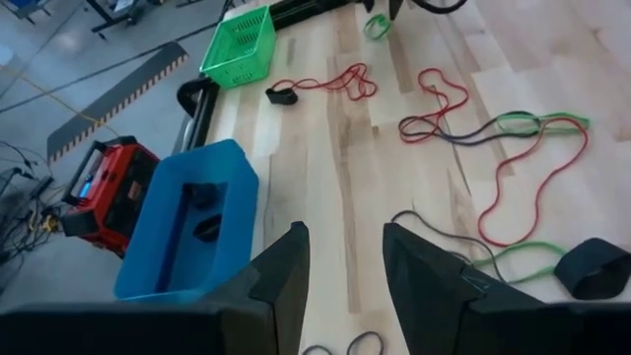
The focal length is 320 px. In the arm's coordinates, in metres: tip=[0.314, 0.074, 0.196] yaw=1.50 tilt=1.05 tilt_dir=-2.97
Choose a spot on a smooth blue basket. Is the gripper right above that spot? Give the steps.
Smooth blue basket: pixel (175, 265)
Going straight down, the gripper lands at: (426, 345)
Gap right in the picture ≈ -0.282 m
Gap up in the picture ≈ 0.105 m
Picture right, in the arm's axes = (cos(yaw), sin(yaw)) = (cos(1.50), sin(1.50)) = (0.071, 0.997)
Picture up, in the arm's axes = (-sin(yaw), cos(yaw)) = (-0.997, 0.071)
Move = gap right × picture right + gap up × picture up = -0.282 × (0.071, 0.997) + 0.105 × (-0.997, 0.071) = (-0.125, -0.274) m
New position = tip + move = (0.314, 0.074) + (-0.125, -0.274) = (0.189, -0.200) m
Distance to move = √((-0.125)² + (-0.274)²) = 0.301 m
Lined up (within 0.02 m)? 0.301 ≥ 0.02, so no
